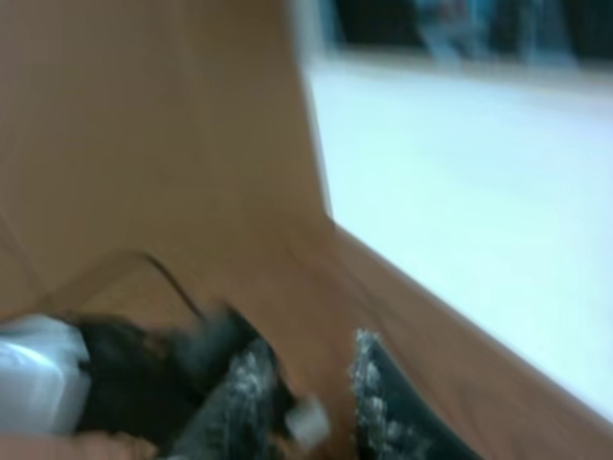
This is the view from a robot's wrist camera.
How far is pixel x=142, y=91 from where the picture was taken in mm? 690
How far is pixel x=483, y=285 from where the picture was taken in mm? 603
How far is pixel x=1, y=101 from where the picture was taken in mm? 601
